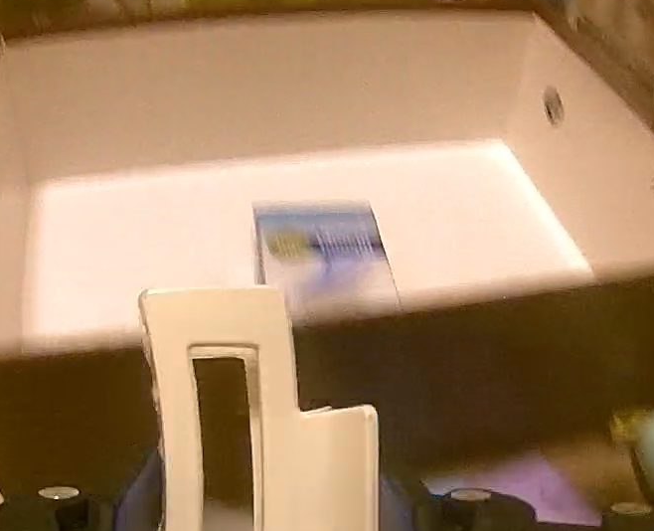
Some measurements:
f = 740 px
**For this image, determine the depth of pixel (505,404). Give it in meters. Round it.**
Approximately 0.30 meters

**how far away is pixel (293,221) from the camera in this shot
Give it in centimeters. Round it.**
Approximately 39 centimeters

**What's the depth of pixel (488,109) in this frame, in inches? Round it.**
Approximately 20 inches

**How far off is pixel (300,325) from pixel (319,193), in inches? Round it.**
Approximately 10 inches

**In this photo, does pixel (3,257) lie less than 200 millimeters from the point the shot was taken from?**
No

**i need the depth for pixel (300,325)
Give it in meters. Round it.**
Approximately 0.23 meters

